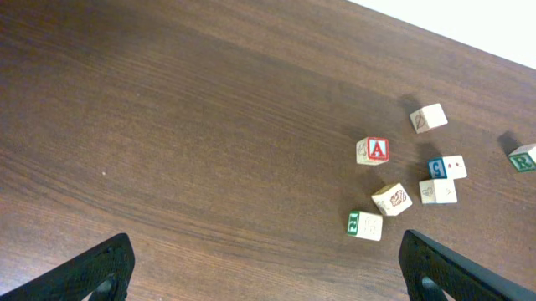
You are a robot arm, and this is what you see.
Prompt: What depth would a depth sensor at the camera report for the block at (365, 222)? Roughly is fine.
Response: The block at (365, 222) sits about 13 in away.

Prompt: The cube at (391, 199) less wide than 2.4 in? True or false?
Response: true

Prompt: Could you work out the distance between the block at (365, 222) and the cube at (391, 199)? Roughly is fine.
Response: It's about 2 in.

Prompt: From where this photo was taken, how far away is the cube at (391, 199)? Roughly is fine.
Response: Looks like 13 in.

